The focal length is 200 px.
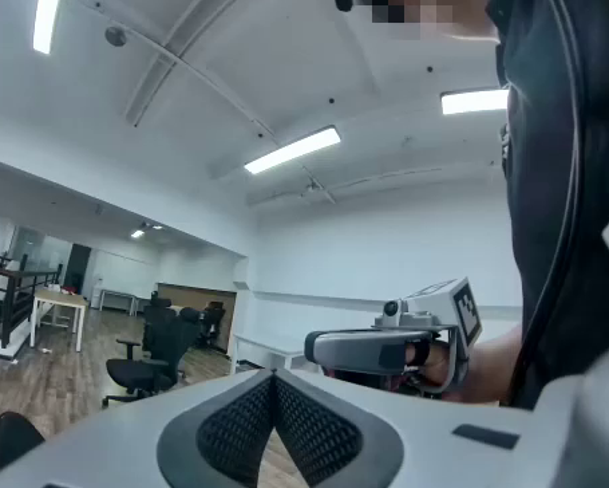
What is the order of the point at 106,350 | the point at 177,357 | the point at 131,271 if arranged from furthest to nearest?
the point at 131,271 → the point at 106,350 → the point at 177,357

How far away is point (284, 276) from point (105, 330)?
4.05 metres

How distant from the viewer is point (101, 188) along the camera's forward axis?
5.718 ft

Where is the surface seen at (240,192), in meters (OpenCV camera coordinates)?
(-1.230, -1.035, 3.801)

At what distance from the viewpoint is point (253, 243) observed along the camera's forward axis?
3.96 m

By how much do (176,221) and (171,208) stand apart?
0.21 m

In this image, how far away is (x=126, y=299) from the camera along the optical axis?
167.95 inches

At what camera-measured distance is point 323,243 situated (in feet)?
10.59

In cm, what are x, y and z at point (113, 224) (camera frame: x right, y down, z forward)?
(-497.0, -68.7, 393.3)

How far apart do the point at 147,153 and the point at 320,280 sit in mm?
3202

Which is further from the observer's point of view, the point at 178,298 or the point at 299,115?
the point at 178,298

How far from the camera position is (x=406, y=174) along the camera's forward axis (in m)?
2.61

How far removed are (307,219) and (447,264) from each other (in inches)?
87.25

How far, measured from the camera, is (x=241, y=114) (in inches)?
89.18

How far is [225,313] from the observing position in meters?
3.90

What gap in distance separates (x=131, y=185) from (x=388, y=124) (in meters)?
3.29

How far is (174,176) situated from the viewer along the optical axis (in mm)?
2675

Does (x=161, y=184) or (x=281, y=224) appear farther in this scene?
(x=281, y=224)

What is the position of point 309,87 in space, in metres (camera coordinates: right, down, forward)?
(0.107, -1.649, 1.913)

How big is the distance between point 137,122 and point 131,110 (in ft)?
0.63

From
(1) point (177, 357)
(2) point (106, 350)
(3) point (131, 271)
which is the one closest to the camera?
(1) point (177, 357)

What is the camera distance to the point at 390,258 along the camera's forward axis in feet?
8.73
